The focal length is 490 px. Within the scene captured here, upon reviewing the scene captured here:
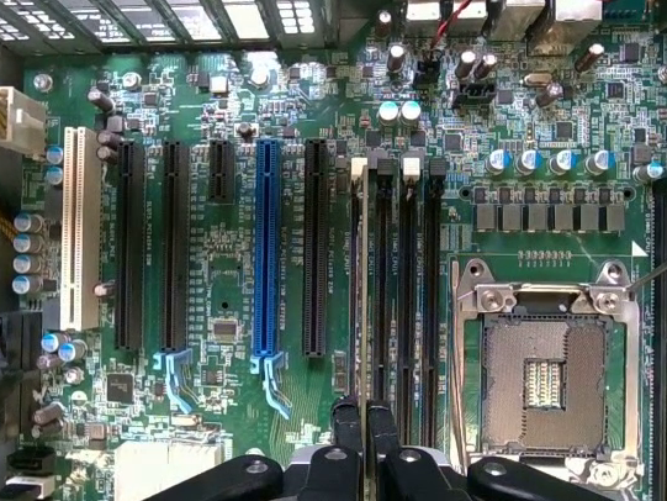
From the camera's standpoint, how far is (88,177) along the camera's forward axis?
202 millimetres

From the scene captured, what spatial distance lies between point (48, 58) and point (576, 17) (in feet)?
0.72

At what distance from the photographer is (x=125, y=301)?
0.20 metres

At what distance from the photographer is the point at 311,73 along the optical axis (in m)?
0.21

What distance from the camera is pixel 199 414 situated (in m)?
0.21

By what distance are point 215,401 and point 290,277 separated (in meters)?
0.06

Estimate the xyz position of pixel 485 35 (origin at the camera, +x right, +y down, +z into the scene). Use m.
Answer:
(0.063, -0.090, 0.208)

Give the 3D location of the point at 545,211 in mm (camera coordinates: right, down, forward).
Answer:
(86, -16, 199)

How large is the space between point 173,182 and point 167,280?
0.04 meters

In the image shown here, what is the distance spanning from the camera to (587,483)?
193 millimetres

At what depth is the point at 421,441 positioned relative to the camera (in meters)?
0.20

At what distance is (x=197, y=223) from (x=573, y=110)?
16.7 cm

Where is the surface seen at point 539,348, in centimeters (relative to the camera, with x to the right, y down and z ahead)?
(8.5, 4.0, 20.0)

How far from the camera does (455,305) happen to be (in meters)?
0.20

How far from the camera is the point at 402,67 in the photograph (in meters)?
0.21

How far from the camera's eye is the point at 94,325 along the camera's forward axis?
0.21 m

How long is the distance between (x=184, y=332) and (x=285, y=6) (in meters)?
0.14
